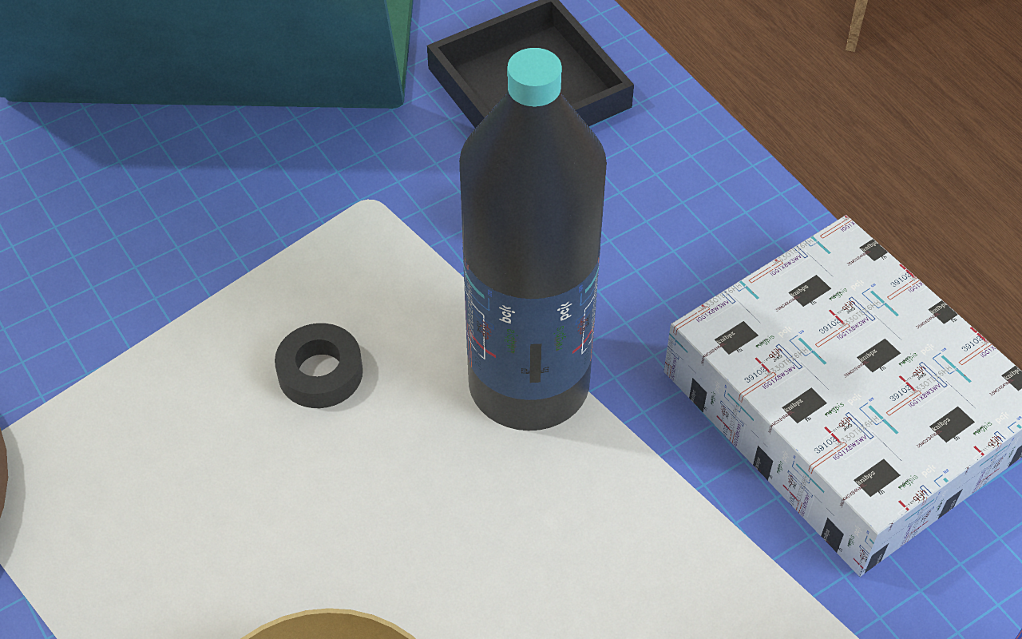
Tell me the distance from the viewpoint to the tray near 530,25. Measure in centimeters.
The tray near 530,25 sits about 129.1 centimeters away.
The bottle near 531,249 is how far from point 293,346, in centimeters?
The distance is about 25.7 centimeters.
Give me the range from the camera to point 479,303. Measure in centimeters.
Depth: 96.3 centimeters.
camera to the bottle near 531,249 distance pls
Measure in centimeters.
About 89.4 centimeters.
